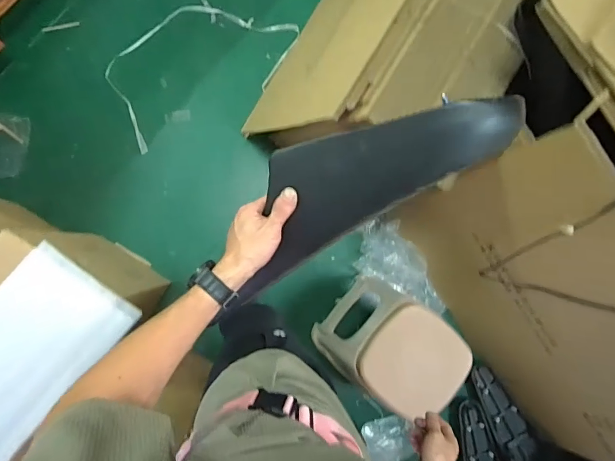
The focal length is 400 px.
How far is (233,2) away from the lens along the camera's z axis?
1.63 meters

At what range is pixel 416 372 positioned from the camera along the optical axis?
107.7 cm

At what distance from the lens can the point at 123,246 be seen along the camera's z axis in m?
1.39

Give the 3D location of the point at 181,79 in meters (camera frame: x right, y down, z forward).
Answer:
(-0.474, -0.571, 1.493)

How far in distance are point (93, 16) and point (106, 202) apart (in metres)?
0.74

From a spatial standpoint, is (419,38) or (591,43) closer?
(591,43)

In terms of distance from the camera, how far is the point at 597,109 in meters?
0.75

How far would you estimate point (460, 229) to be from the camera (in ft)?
4.03

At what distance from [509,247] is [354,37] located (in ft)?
2.37

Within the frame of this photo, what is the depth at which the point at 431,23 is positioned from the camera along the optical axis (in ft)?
3.06

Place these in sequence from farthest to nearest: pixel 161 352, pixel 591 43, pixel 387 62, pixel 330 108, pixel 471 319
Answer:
1. pixel 471 319
2. pixel 330 108
3. pixel 387 62
4. pixel 591 43
5. pixel 161 352

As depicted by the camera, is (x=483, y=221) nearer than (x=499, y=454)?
Yes

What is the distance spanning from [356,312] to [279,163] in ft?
3.12

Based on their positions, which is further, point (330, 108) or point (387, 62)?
point (330, 108)

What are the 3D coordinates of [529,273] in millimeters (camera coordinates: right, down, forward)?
(596, 116, 1061)

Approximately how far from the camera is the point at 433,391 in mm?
1076

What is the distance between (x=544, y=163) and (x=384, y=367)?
2.092ft

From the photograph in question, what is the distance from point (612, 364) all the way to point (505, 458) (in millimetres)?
676

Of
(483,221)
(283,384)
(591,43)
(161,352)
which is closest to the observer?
(161,352)

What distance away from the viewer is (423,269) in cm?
144.8

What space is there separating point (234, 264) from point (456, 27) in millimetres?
812

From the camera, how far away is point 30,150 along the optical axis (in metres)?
1.38

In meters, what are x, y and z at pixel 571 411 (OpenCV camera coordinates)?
(0.847, 0.581, 1.269)
